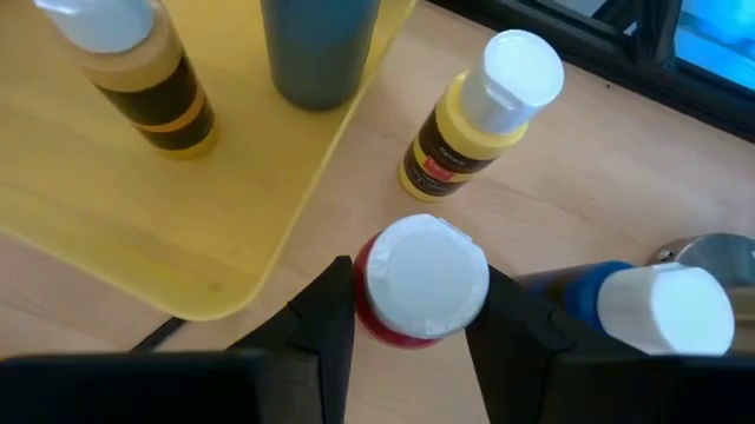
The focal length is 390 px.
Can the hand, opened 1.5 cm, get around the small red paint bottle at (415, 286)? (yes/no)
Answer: No
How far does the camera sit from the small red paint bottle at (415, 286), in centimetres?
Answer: Close to 8.2 cm.
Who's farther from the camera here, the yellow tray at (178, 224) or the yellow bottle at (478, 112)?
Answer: The yellow tray, by depth.
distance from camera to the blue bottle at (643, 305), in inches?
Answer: Close to 4.3 in.
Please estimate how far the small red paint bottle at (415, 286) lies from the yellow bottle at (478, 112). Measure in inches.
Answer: About 2.8 in.
